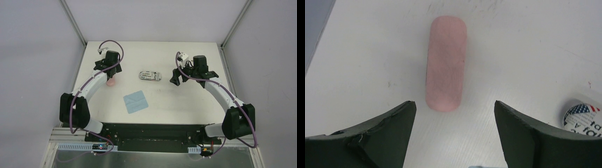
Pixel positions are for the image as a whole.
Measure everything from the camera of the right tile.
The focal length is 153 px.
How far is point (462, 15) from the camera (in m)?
0.272
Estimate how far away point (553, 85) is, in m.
0.269
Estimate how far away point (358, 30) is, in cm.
28.8
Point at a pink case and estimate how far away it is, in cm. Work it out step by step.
Pixel: (446, 63)
Edge pixels: (441, 111), (450, 15)
Apparent size = sqrt((450 - 441)^2 + (111 - 15)^2) = 96 px
Physical size ≈ 16.0 cm
Depth = focal length * physical size / apparent size = 153 * 16.0 / 96 = 25.5 cm
